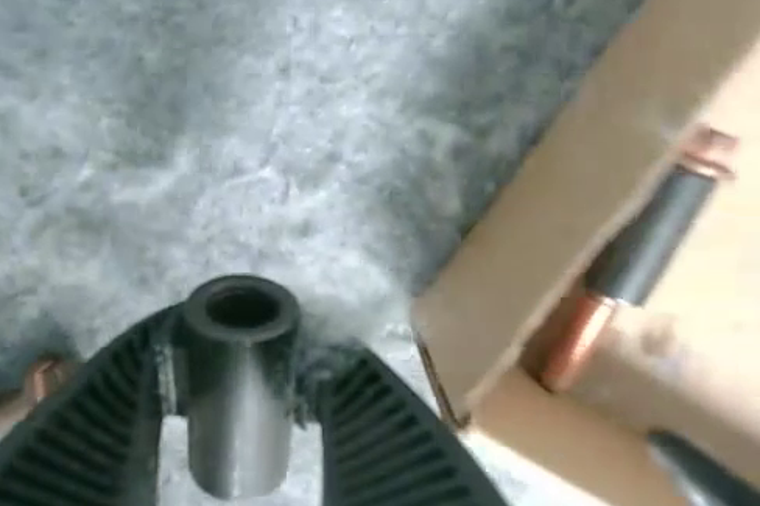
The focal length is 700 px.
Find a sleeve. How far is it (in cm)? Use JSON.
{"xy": [235, 391], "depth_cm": 10.8}
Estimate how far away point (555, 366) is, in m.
0.183
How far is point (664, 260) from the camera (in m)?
0.166
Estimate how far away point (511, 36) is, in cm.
16.5
